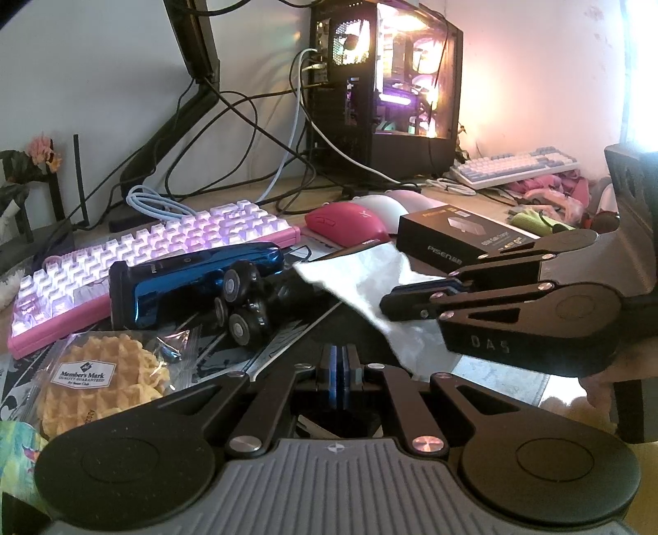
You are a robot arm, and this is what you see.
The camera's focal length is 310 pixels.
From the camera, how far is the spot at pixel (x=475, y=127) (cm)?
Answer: 85.2 centimetres
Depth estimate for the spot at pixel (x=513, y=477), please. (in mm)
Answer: 43 millimetres
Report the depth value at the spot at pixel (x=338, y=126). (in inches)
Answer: 22.6 inches
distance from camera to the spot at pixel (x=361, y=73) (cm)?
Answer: 49.7 centimetres
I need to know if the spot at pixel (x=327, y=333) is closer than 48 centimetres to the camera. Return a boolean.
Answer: true
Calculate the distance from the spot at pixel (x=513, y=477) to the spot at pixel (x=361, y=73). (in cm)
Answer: 63.6 centimetres
